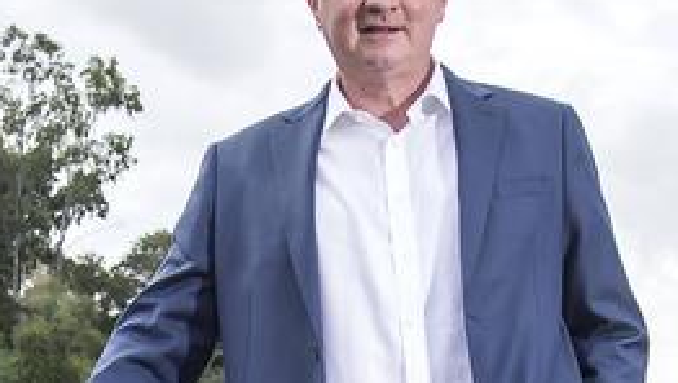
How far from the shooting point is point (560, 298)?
82.8 inches

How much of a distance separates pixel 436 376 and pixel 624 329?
0.21 m

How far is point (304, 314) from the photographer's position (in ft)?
6.78

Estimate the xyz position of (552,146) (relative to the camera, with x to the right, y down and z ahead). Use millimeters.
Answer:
(221, -47, 2161)

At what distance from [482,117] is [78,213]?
147ft

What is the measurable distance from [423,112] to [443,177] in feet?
0.25

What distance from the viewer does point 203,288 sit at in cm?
220

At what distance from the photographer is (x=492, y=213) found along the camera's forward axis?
2.09 metres

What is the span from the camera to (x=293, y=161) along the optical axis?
84.4 inches

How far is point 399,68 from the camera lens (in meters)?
2.13

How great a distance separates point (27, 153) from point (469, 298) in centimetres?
4529

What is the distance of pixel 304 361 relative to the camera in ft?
6.72

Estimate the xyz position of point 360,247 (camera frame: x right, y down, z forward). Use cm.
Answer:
(2, 6, 209)

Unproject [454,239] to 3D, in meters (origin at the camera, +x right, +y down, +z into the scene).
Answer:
(0.12, 0.05, 2.10)

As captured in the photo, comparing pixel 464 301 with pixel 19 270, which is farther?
pixel 19 270

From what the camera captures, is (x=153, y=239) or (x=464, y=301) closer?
(x=464, y=301)

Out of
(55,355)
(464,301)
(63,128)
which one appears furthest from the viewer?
(63,128)

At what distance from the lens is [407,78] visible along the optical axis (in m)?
2.15

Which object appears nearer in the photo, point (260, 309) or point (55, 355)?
point (260, 309)

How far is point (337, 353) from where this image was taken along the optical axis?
2.06m

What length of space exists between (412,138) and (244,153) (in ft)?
0.59

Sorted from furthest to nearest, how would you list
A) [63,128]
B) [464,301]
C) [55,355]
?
[63,128]
[55,355]
[464,301]

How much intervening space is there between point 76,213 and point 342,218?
4487 cm
